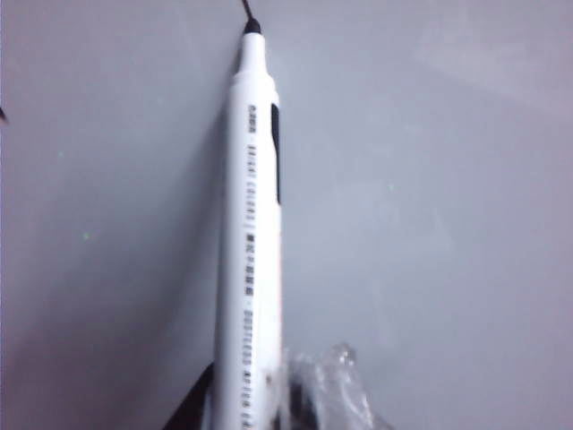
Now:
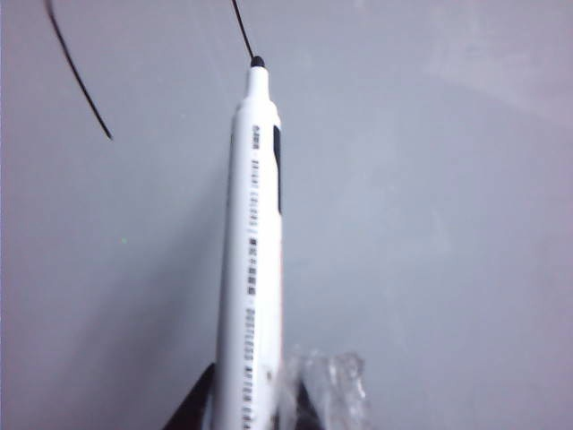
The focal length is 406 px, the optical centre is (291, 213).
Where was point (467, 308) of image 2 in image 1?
[525, 368]
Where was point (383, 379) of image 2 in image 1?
out of view
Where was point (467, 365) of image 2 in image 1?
out of view
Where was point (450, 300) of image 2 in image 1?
[503, 358]
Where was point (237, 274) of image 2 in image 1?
moved
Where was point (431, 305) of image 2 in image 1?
[477, 364]
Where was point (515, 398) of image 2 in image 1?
out of view
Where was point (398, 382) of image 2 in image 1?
out of view
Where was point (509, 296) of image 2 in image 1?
out of view
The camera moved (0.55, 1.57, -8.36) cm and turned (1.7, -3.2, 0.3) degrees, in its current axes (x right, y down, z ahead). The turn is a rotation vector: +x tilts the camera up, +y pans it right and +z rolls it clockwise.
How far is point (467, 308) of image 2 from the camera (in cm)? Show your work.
In image 1: (525, 368)
Lens distortion: small
With the camera's turn undone = (525, 368) rotated by (-1.7, 3.2, -0.3) degrees = (560, 386)
Disparity in x = 560 - 467 = 93 px
Pixels from centre = 560 - 291 = 269 px
Depth = (focal length × move right - pixels from centre × move ahead) / disparity = (406 × 0.55 - 269 × (-8.36)) / 93 = (223.3 - (-2248.84)) / 93 = 2472.14 / 93 = 26.6 cm
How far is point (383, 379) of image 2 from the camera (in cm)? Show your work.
In image 1: out of view, so can't triangulate
Estimated depth ≈ 29.3 cm
